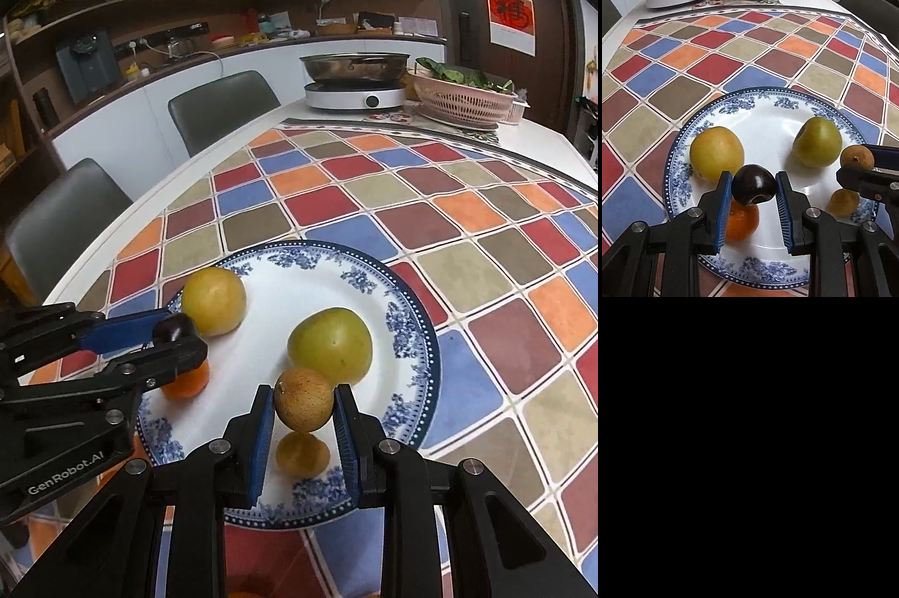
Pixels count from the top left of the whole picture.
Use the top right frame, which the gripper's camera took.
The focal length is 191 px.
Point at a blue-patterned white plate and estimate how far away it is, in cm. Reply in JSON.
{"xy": [755, 110], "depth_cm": 22.3}
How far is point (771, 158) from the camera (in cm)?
19.2
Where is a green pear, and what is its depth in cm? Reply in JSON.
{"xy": [817, 142], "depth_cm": 15.8}
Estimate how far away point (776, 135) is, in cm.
20.7
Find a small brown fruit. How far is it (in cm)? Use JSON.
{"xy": [844, 201], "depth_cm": 14.5}
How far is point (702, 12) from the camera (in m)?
0.45
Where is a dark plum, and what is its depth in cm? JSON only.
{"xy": [754, 189], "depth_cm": 10.8}
